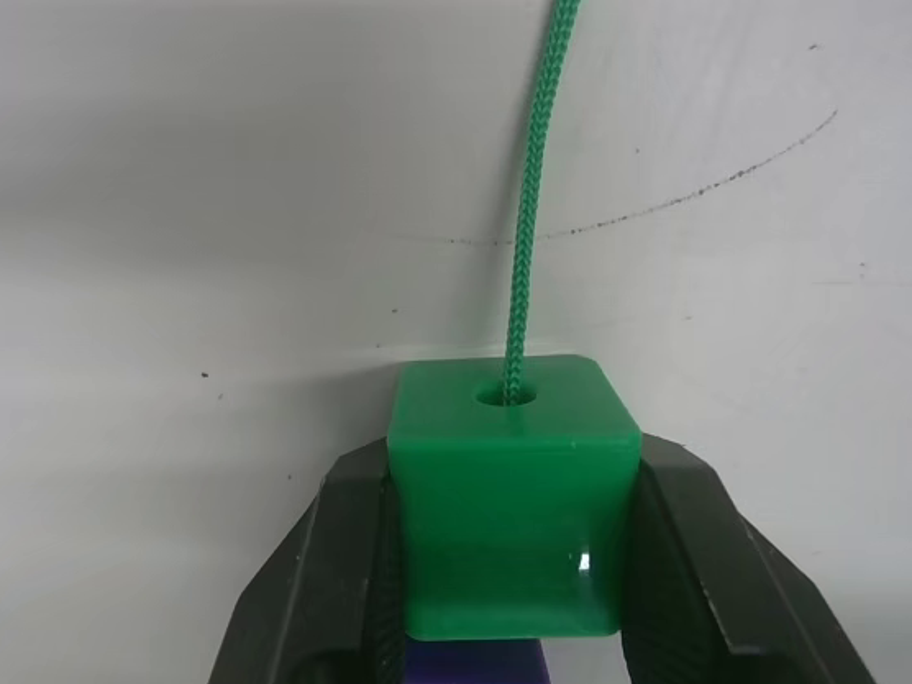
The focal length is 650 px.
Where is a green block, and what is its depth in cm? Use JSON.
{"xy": [515, 492], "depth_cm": 7.5}
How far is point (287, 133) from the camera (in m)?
0.086
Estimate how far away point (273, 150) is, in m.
0.087
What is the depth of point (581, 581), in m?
0.079
